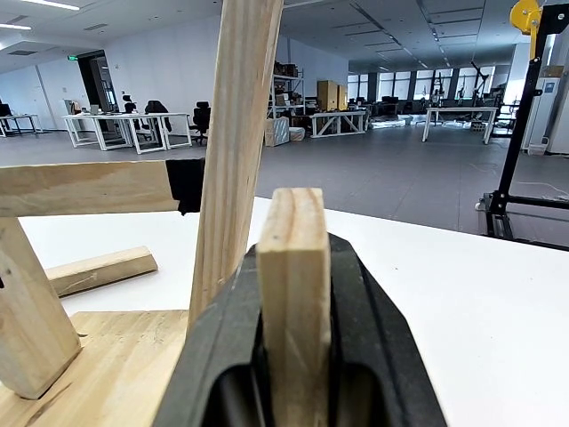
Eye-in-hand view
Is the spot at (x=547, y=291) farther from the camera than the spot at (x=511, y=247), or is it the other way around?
the spot at (x=511, y=247)
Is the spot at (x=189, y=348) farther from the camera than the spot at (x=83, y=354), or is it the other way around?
the spot at (x=83, y=354)
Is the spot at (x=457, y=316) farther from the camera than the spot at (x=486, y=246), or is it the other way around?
the spot at (x=486, y=246)
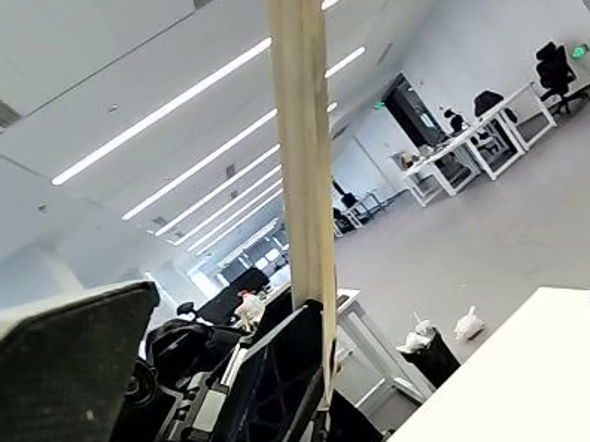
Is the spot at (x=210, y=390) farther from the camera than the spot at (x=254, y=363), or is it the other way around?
the spot at (x=210, y=390)
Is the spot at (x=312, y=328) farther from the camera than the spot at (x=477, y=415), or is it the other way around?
the spot at (x=477, y=415)
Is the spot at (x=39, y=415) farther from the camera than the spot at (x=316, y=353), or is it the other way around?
the spot at (x=316, y=353)
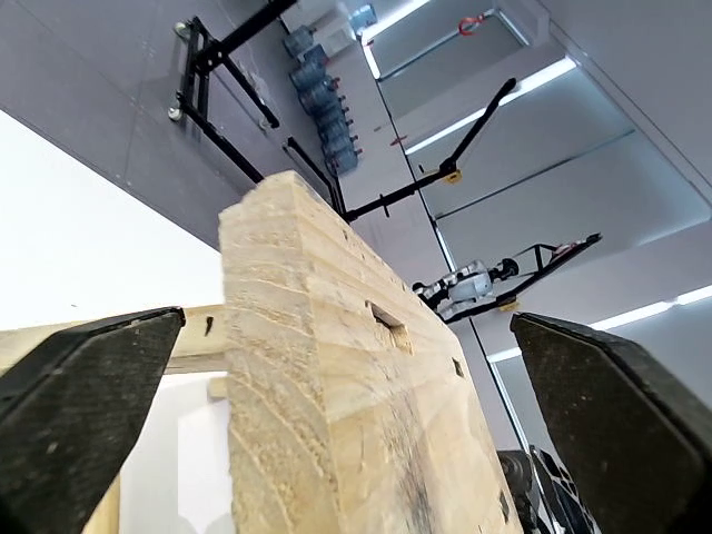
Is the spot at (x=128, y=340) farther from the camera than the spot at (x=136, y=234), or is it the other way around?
the spot at (x=136, y=234)
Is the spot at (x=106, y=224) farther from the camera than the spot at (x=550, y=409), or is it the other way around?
the spot at (x=106, y=224)
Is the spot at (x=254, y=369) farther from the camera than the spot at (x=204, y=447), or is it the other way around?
the spot at (x=204, y=447)
